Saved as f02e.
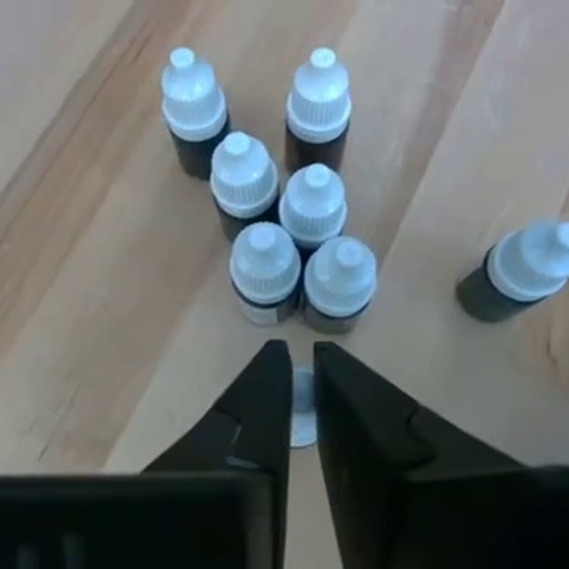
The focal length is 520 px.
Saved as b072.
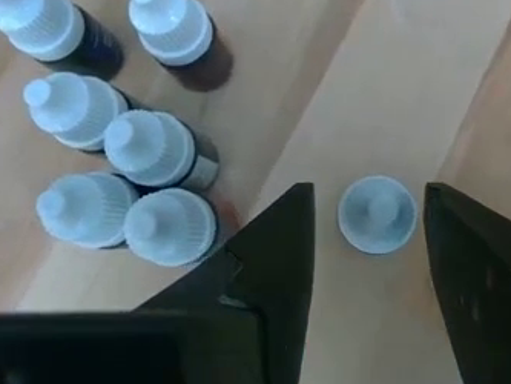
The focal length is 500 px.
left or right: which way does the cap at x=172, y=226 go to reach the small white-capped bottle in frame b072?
Left.
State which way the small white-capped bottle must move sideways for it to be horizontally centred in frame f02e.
Left.
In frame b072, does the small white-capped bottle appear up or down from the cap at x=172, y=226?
Up.
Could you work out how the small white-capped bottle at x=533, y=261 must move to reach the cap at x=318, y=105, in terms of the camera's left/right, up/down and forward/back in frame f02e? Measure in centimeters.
Left: 4.8 cm; up: 4.1 cm; forward: 1.5 cm.
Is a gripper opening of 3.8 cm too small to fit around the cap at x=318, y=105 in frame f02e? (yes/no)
No.
